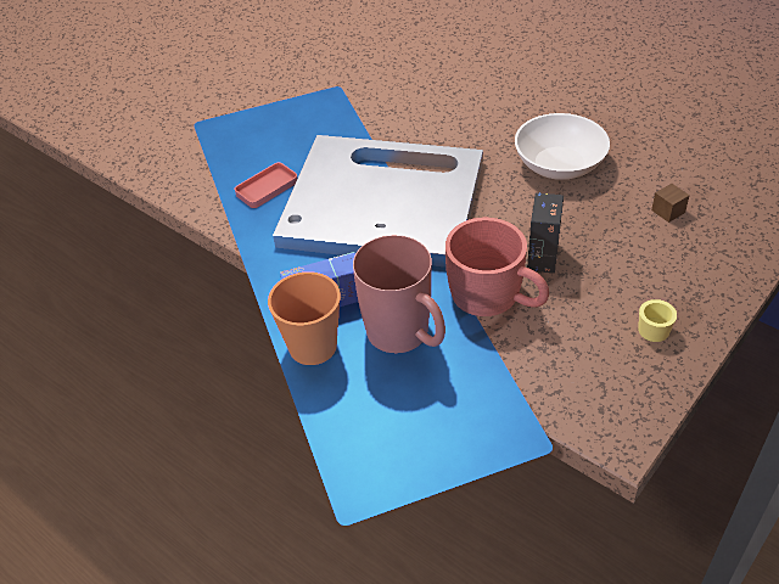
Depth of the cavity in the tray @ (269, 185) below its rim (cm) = 0.8
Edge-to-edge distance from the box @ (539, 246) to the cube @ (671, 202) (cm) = 12.6
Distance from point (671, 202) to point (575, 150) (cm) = 15.9
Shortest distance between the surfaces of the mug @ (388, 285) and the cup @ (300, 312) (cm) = 1.6
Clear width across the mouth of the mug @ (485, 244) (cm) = 7.4
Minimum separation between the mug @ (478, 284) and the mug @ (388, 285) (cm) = 2.8
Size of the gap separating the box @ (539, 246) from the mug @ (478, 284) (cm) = 1.6
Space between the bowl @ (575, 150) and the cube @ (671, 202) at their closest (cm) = 7.6
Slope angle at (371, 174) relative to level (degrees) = 0
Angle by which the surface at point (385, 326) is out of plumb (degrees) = 4
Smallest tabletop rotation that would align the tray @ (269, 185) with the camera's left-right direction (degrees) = 43
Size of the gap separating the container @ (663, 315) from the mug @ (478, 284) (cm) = 9.2
